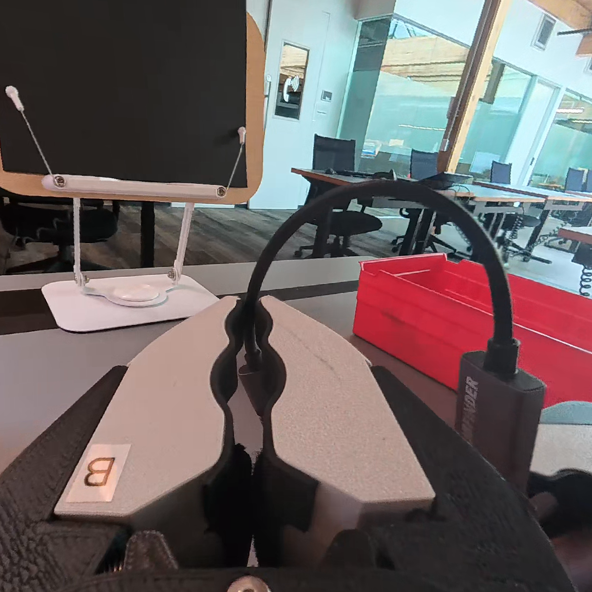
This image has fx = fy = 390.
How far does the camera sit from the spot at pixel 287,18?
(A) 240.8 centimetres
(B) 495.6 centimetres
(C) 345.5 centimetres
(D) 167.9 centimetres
B

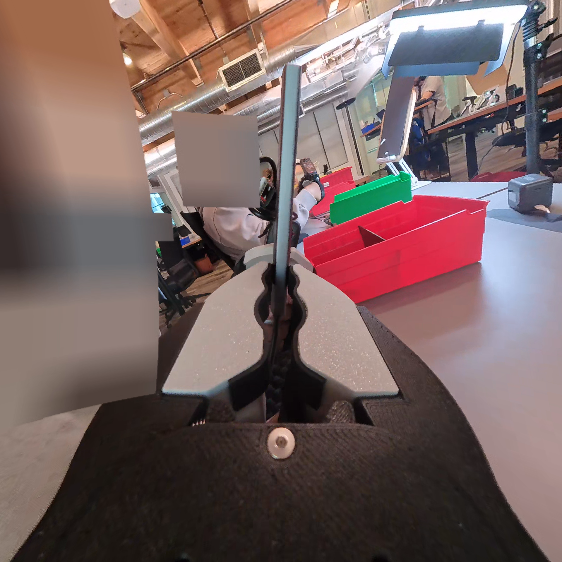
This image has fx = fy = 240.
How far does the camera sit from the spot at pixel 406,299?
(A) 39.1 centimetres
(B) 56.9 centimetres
A

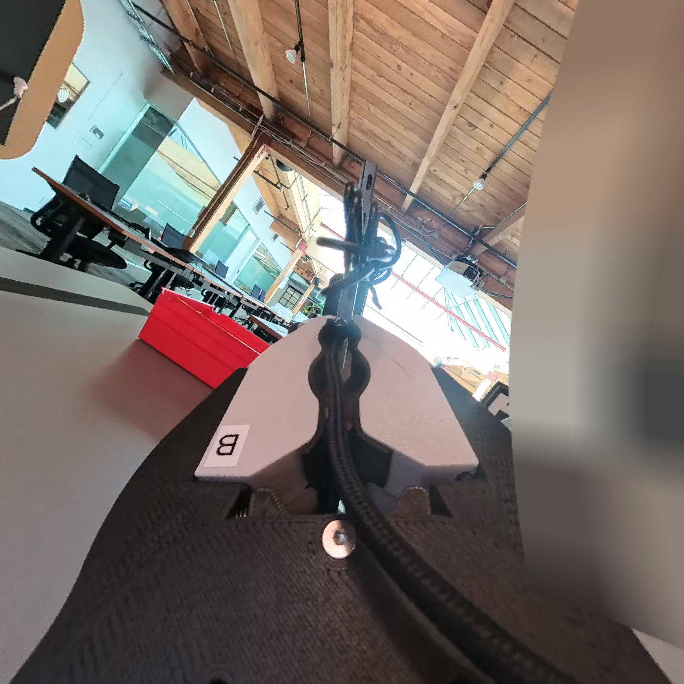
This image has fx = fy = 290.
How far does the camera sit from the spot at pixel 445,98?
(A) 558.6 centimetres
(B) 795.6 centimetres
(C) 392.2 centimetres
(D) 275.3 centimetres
D

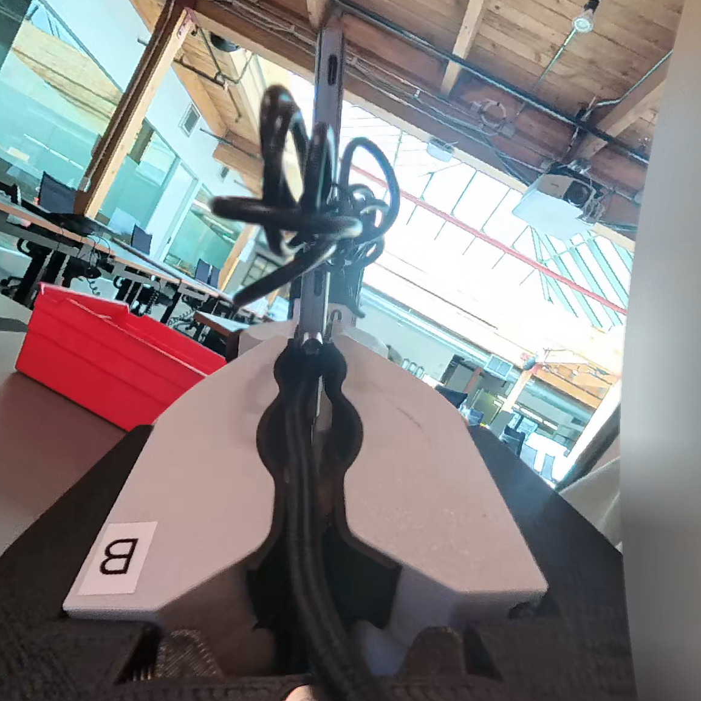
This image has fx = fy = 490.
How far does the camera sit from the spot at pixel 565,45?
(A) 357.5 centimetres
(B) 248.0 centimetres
A

